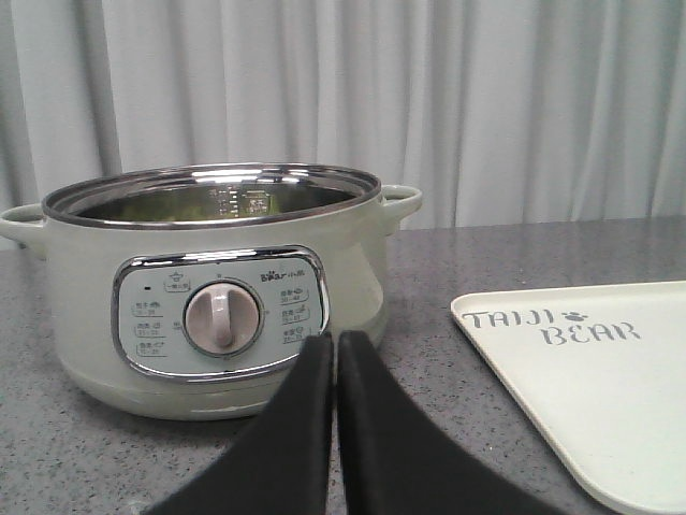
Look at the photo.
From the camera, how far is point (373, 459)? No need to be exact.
~7cm
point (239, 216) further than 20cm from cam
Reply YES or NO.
YES
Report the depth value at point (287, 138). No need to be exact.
~74cm
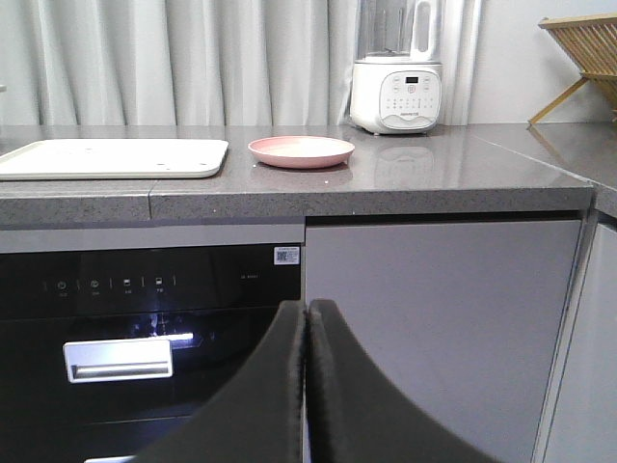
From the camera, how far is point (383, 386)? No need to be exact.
~8cm
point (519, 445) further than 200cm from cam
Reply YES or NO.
NO
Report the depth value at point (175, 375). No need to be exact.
~82cm
